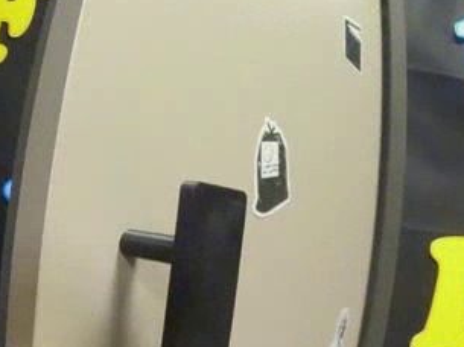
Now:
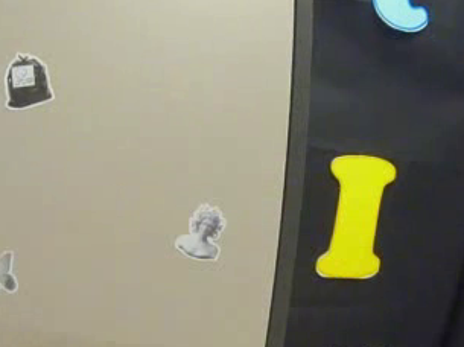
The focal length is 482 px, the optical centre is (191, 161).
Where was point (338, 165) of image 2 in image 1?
[437, 246]
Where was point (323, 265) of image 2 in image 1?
[417, 344]
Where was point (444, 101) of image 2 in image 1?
out of view
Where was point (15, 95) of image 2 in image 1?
moved
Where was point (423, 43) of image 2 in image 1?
out of view
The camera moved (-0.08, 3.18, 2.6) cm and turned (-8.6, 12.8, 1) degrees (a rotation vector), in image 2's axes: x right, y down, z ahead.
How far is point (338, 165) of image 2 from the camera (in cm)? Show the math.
In image 1: (437, 246)
Lens distortion: too large to triangulate
Depth by eye ≈ 79.5 cm
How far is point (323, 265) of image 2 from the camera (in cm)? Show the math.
In image 1: (417, 344)
Lens distortion: too large to triangulate
Depth by eye ≈ 80.1 cm
